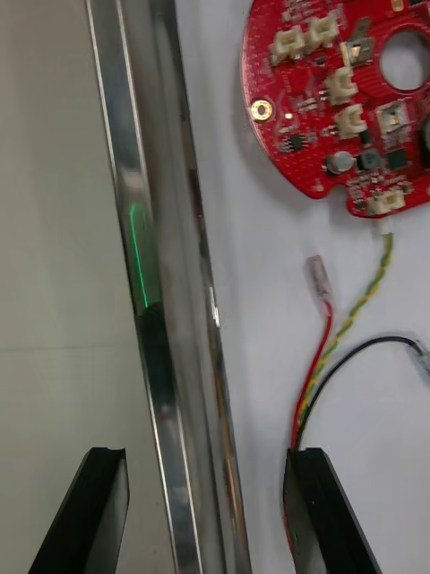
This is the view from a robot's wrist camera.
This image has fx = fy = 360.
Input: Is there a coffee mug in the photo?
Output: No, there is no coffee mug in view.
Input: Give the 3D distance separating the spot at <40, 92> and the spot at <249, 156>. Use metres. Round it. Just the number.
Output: 0.08
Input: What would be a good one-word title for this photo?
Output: Electronics
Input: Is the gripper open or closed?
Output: The gripper is open, with a wide gap between its two fingers.
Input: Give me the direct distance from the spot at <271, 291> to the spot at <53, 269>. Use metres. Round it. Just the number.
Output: 0.09
